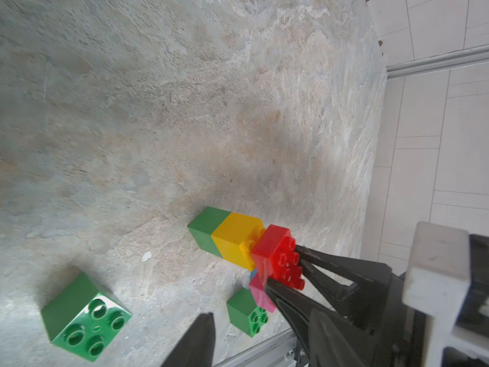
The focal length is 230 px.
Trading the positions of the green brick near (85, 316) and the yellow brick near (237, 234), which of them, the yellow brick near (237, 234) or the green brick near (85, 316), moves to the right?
the green brick
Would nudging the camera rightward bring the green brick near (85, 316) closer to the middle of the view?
no
